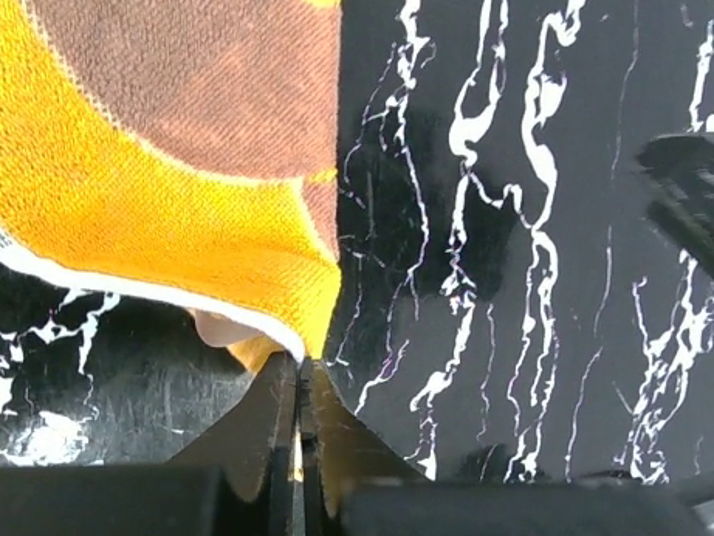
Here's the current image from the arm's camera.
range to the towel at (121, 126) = 157 millimetres
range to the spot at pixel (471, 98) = 240 millimetres
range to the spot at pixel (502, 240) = 260 millimetres
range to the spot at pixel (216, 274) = 164 millimetres
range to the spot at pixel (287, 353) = 143 millimetres
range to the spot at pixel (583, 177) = 285 millimetres
